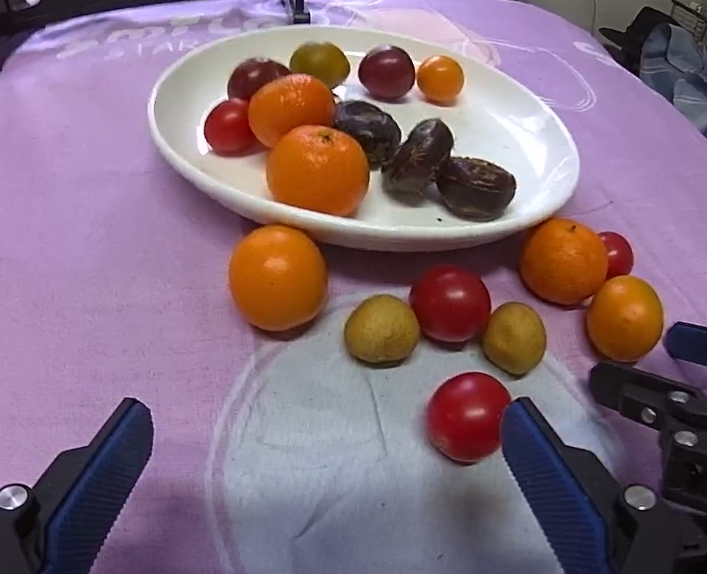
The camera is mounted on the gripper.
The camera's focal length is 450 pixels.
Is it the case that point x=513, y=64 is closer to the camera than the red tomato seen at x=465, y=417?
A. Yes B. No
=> B
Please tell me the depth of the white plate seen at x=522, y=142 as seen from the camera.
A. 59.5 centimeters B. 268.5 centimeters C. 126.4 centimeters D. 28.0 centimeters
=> D
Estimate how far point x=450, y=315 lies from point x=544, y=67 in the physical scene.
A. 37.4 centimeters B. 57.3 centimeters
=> A
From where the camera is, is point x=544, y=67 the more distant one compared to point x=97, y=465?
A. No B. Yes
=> B
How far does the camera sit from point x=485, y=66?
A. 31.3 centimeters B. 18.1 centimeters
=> A
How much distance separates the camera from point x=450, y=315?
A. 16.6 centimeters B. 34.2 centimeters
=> A
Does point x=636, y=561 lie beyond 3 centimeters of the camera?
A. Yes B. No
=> A
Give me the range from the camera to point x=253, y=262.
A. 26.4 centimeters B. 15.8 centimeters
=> B
